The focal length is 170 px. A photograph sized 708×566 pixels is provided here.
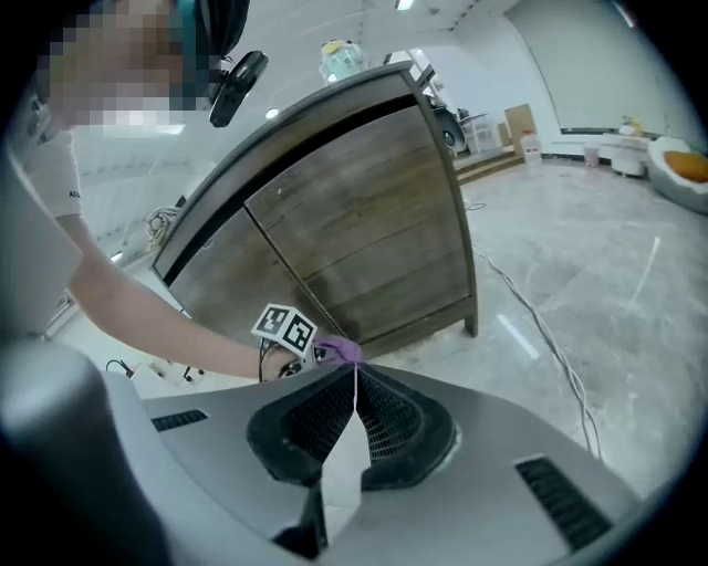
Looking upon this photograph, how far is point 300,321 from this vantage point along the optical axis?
278mm

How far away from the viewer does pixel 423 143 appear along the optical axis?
0.768 ft

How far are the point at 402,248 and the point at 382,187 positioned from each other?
4.94 inches

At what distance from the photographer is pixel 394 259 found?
13.63 inches

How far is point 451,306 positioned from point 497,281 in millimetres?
423

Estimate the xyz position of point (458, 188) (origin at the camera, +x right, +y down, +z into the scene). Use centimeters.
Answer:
(20.0, -18.5, 27.3)

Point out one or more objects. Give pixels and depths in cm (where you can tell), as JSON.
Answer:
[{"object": "thin cable", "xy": [539, 331]}, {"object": "floor", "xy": [574, 265]}, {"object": "cabinet", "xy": [355, 220], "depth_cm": 30.4}]

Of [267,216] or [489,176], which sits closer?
[267,216]

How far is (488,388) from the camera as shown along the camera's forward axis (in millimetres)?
364

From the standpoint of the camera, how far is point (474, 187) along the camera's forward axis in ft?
5.540

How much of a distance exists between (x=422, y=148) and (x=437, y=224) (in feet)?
0.486

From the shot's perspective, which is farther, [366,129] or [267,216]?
[267,216]

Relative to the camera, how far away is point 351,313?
0.413 metres

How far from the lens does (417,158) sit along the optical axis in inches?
9.79

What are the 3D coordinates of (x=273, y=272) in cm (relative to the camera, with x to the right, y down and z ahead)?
(-17.9, -2.4, 34.6)

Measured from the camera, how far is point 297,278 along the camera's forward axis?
356mm

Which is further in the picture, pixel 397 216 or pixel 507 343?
pixel 507 343

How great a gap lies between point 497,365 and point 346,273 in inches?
20.92
